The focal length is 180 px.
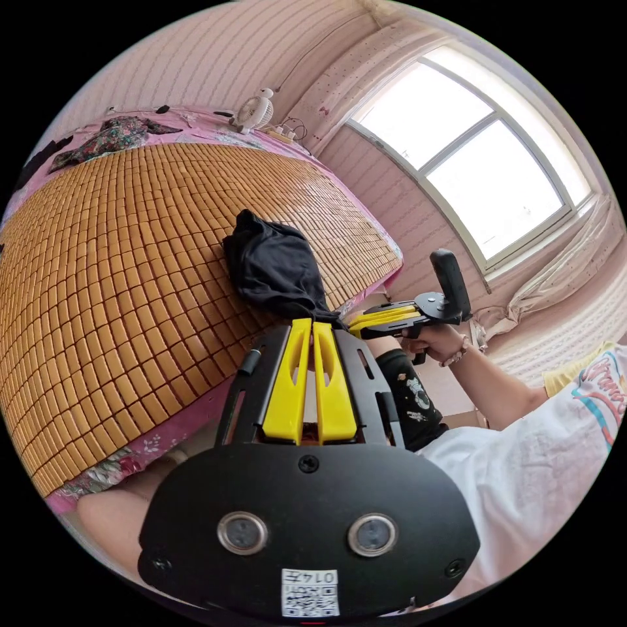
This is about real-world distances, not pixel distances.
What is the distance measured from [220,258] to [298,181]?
2.382 feet

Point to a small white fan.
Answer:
(253, 112)

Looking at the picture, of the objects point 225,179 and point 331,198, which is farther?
point 331,198

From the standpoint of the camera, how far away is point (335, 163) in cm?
175.1

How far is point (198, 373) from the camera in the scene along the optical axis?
0.251 meters

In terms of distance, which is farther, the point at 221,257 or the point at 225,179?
the point at 225,179

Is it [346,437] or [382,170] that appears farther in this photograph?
[382,170]

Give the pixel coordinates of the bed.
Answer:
(98, 467)

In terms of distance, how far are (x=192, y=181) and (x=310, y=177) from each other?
755 mm

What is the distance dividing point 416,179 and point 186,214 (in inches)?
83.74

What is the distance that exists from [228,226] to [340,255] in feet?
1.341

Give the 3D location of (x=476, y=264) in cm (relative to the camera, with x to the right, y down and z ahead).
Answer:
(165.7, -57.9, 141.0)

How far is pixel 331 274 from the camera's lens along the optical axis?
1.887 ft

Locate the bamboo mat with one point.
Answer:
(130,248)

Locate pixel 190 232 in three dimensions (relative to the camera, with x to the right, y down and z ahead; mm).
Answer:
(-288, -201, 333)

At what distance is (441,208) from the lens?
142.6 centimetres

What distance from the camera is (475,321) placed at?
4.794ft

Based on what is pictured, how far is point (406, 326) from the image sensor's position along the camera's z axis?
0.237 m

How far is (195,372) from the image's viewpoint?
0.248m

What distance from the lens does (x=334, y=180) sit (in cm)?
113.4

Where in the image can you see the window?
(470, 153)

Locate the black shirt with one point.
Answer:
(274, 268)
